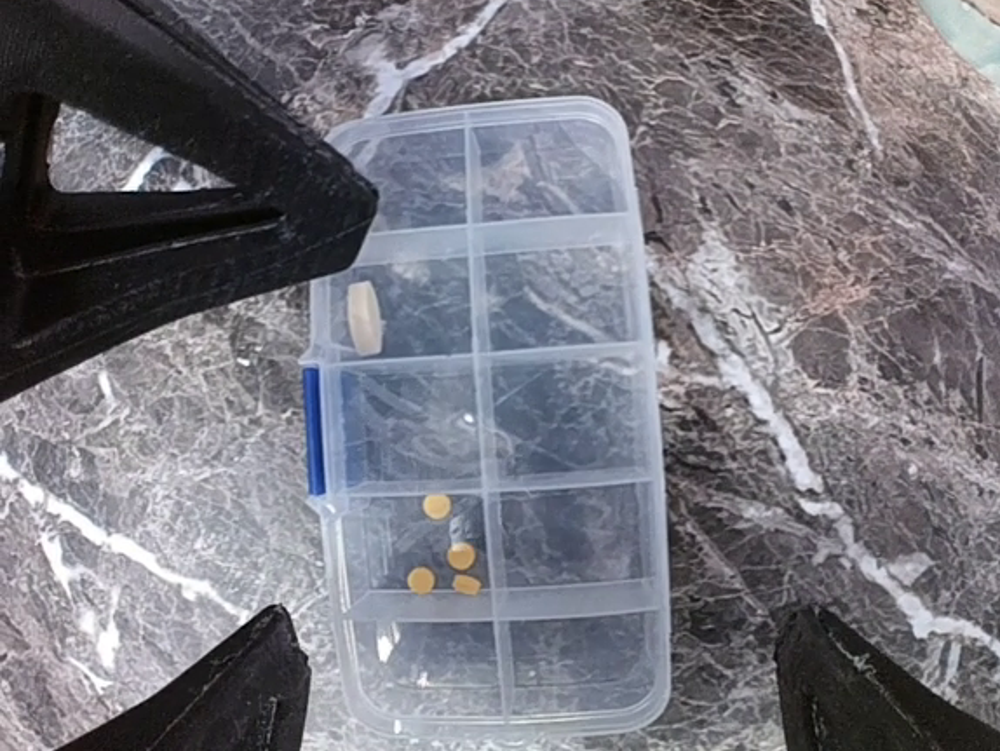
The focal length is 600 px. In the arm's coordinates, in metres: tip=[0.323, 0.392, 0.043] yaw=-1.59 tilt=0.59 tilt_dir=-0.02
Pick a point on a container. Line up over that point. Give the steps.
Container: at (506, 403)
Spot straight below the gripper: (544, 604)
Offset right in the picture ≈ -0.008 m
Offset up in the picture ≈ 0.044 m
Picture right, in the arm's axes = (cos(yaw), sin(yaw)) = (cos(-1.59), sin(-1.59)) = (-0.019, -1.000)
Picture up, in the arm's axes = (-sin(yaw), cos(yaw)) = (1.000, -0.019)
Move = offset right × picture right + offset up × picture up = -0.008 × (-0.019, -1.000) + 0.044 × (1.000, -0.019) = (0.044, 0.007) m
Goal = tip + move = (0.323, 0.392) + (0.044, 0.007) = (0.367, 0.399) m
Length of the move = √(0.044² + 0.007²) = 0.045 m
Lined up before moving (within 0.02 m)? 0.045 ≥ 0.02, so no
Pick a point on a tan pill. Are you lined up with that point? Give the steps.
Tan pill: at (462, 556)
Spot straight below the gripper: (544, 604)
Offset right in the picture ≈ -0.017 m
Offset up in the picture ≈ 0.011 m
Picture right, in the arm's axes = (cos(yaw), sin(yaw)) = (cos(-1.59), sin(-1.59)) = (-0.019, -1.000)
Picture up, in the arm's axes = (-sin(yaw), cos(yaw)) = (1.000, -0.019)
Move = offset right × picture right + offset up × picture up = -0.017 × (-0.019, -1.000) + 0.011 × (1.000, -0.019) = (0.011, 0.017) m
Goal = tip + move = (0.323, 0.392) + (0.011, 0.017) = (0.334, 0.409) m
Length of the move = √(0.011² + 0.017²) = 0.02025 m
Lined up (within 0.02 m)? 0.02025 ≥ 0.02, so no
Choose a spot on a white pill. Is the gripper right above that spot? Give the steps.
White pill: at (366, 324)
Spot straight below the gripper: (544, 604)
Offset right in the picture ≈ -0.039 m
Offset up in the picture ≈ 0.061 m
Picture right, in the arm's axes = (cos(yaw), sin(yaw)) = (cos(-1.59), sin(-1.59)) = (-0.019, -1.000)
Picture up, in the arm's axes = (-sin(yaw), cos(yaw)) = (1.000, -0.019)
Move = offset right × picture right + offset up × picture up = -0.039 × (-0.019, -1.000) + 0.061 × (1.000, -0.019) = (0.062, 0.038) m
Goal = tip + move = (0.323, 0.392) + (0.062, 0.038) = (0.385, 0.430) m
Length of the move = √(0.062² + 0.038²) = 0.073 m
Lined up (within 0.02 m)? 0.073 ≥ 0.02, so no
